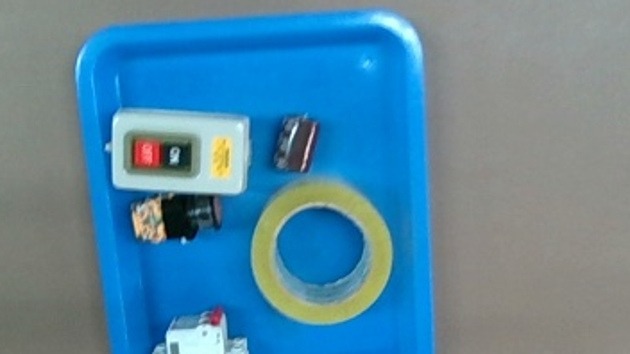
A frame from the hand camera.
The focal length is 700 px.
Would it be wrong to call the tape the larger one compared with the blue tray at column 346, row 68?
A) yes
B) no
=> A
Standing equally far from each, which of the tape or the blue tray at column 346, row 68 would call for the longer focal length to fill the shot?
A) the tape
B) the blue tray
=> A
